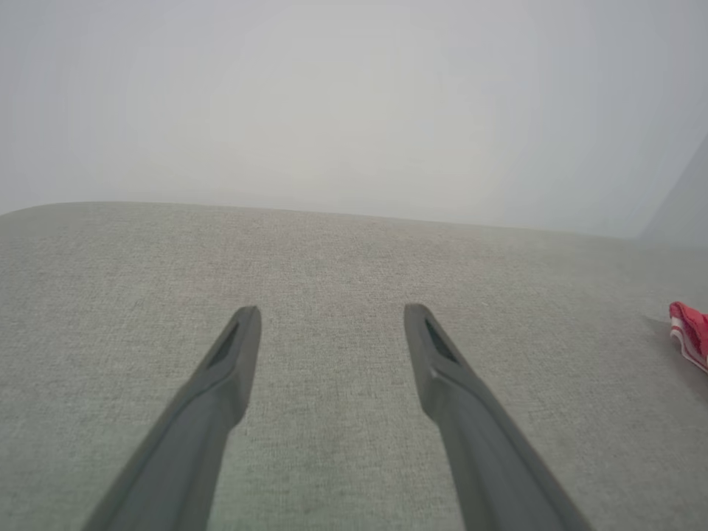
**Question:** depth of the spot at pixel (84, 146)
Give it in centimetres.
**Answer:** 45.2 cm

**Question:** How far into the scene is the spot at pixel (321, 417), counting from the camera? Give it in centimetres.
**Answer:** 19.1 cm

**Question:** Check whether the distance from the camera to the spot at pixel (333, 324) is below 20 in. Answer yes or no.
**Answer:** Yes

